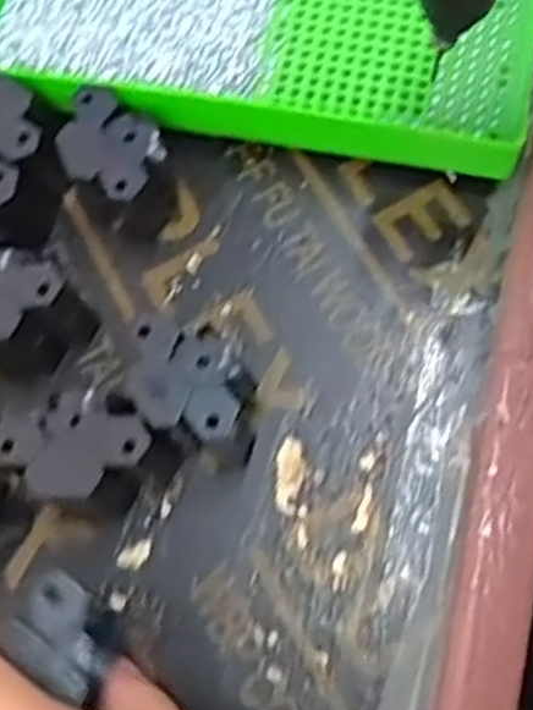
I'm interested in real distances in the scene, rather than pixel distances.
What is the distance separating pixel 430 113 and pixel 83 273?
16.8cm

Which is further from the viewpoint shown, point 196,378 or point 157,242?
point 157,242

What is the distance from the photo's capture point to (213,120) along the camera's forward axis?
0.393 meters

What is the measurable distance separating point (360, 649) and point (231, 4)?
0.281 meters

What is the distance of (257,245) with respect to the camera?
40.3cm

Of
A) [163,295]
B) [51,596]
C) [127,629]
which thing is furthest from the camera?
[163,295]

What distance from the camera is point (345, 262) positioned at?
0.394 metres

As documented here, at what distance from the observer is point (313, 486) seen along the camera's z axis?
0.370 metres

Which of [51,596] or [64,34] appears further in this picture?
[64,34]

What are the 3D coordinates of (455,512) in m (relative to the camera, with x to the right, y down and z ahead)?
(0.072, 0.060, 0.357)

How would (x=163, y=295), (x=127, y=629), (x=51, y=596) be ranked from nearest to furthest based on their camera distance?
(x=51, y=596)
(x=127, y=629)
(x=163, y=295)

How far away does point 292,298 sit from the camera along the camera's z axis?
0.394 metres

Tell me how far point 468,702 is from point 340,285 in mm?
165

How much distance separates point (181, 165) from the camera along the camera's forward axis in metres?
0.415

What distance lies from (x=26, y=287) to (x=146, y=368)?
5.8 cm

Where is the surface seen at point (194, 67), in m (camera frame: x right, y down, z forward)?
(-0.032, -0.128, 0.405)

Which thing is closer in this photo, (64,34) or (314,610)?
(314,610)

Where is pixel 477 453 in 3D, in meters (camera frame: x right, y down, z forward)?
(0.082, 0.038, 0.359)

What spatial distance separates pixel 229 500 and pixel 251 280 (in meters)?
0.092

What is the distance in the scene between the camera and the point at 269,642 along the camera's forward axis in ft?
1.169

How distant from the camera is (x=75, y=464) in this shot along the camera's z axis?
341 millimetres

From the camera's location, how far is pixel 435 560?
354 millimetres
